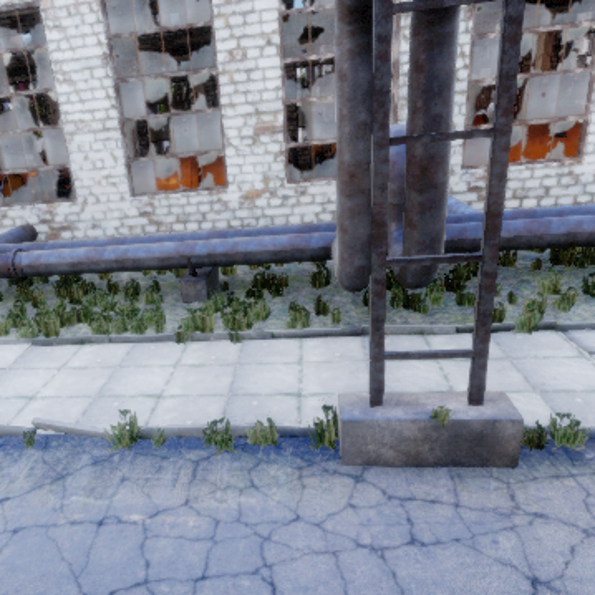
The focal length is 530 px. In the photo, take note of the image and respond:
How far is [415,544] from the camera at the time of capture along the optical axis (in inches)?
186

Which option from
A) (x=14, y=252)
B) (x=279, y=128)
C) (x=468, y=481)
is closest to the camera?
(x=468, y=481)

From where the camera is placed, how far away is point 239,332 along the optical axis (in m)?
9.23

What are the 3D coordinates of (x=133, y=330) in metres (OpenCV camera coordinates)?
(-3.08, 0.63, 9.51)

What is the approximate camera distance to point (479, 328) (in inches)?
218

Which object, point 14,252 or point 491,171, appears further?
point 14,252

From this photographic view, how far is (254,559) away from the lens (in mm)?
4518

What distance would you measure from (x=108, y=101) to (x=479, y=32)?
42761 mm

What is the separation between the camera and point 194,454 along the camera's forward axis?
601 cm

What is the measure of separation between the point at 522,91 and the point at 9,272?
29220 mm

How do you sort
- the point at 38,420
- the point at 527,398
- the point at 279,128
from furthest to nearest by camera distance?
the point at 279,128 > the point at 527,398 > the point at 38,420

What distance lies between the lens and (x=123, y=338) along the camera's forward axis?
9301 mm

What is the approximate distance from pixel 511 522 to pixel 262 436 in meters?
2.63

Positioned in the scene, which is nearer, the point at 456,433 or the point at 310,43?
the point at 456,433

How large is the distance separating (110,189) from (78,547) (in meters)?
12.2

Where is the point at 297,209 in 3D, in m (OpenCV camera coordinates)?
(-0.11, -2.39, 15.17)

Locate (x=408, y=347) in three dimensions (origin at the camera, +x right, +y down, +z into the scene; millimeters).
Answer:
(1688, 827, 8739)

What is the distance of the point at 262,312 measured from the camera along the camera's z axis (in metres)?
9.94

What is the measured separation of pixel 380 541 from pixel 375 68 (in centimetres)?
410

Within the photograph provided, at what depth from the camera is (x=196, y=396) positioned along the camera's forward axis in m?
7.34

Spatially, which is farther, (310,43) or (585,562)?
(310,43)

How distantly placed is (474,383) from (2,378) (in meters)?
7.06

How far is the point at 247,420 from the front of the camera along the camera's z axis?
6727 mm
